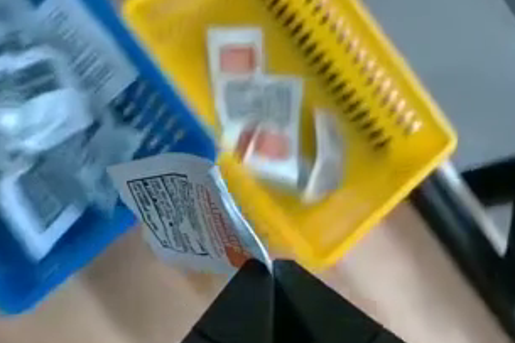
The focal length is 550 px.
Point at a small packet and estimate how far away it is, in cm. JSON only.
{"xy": [39, 217], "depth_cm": 24.0}
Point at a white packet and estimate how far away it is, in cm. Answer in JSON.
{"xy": [328, 168], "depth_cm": 30.8}
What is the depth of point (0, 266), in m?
0.227
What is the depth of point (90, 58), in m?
0.252
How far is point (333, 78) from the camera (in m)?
0.322
